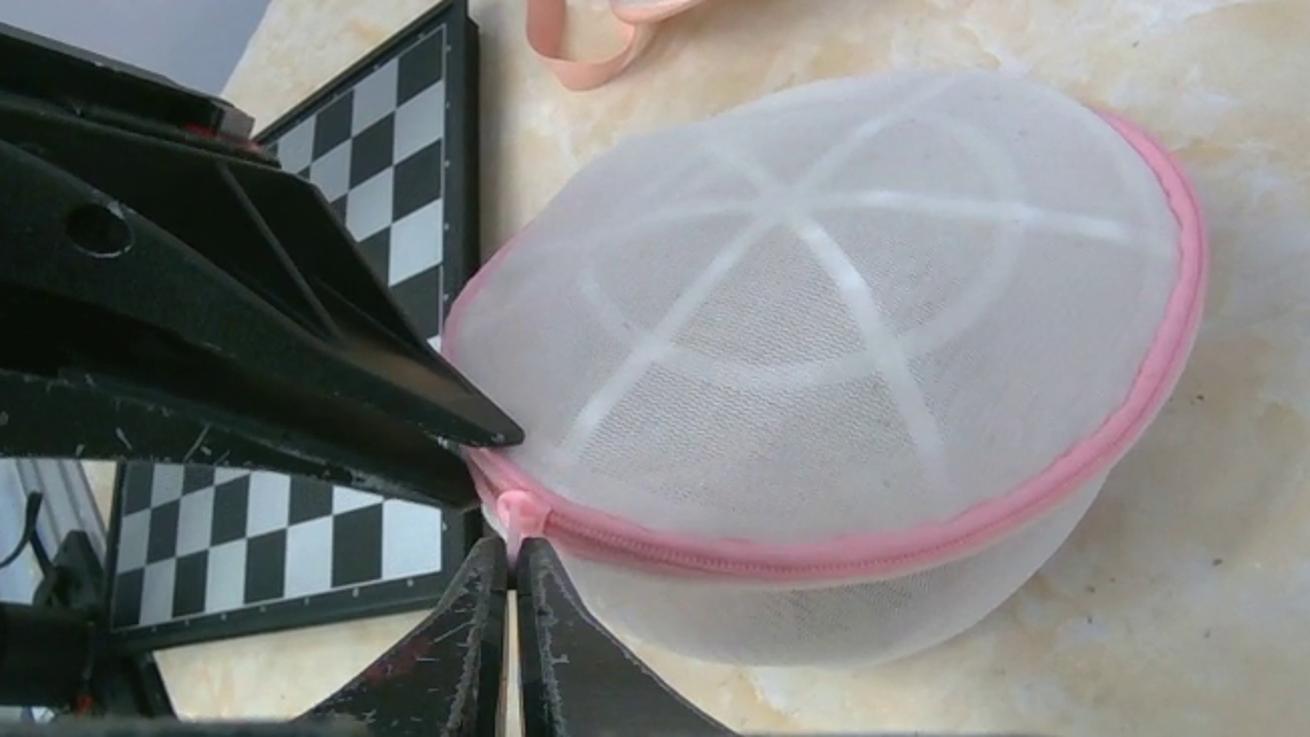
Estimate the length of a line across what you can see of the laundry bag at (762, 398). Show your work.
Actual size ≈ 14.3 cm
Endpoints: (479, 486), (1205, 261)
Size in the image = √((1205 - 479)² + (486 - 261)²) = 760 px
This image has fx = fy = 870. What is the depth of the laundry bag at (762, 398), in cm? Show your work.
Depth = focal length · actual size / size in the image = 870 · 14.3 / 760 = 16.4 cm
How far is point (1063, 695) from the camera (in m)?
0.230
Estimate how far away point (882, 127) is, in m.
0.176
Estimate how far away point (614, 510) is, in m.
0.155
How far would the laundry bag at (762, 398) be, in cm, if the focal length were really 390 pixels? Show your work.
Depth = focal length · actual size / size in the image = 390 · 14.3 / 760 = 7.3 cm
